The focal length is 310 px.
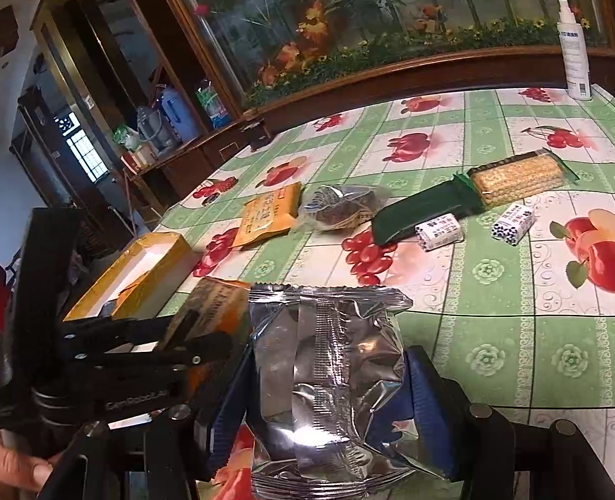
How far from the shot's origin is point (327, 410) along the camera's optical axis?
88mm

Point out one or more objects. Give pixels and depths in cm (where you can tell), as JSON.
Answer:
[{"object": "cracker packet", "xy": [214, 306], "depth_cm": 21.6}, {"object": "box", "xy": [168, 251]}, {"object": "crinkled silver foil packet", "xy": [327, 392], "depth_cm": 9.2}]

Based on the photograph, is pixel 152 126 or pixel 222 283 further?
pixel 152 126

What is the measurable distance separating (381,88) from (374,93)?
41mm

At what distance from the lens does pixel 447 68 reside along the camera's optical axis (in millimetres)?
938

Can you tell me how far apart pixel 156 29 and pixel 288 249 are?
68.07 inches

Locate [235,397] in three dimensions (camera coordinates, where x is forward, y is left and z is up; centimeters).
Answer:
(8.6, 2.3, -4.5)

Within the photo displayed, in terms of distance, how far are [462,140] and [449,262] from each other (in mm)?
214

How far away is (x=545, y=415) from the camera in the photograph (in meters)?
0.101

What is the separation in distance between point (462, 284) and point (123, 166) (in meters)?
2.351

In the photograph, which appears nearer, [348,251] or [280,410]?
[280,410]

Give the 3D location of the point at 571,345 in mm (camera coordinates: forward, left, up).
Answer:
(118, -143, -50)

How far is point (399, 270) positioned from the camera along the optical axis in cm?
22.1

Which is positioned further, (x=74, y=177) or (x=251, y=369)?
(x=74, y=177)

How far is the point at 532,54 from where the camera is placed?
733 mm

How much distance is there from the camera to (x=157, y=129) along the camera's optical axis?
1.582 meters

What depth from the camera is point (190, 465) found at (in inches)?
2.29

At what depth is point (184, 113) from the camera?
1549 millimetres
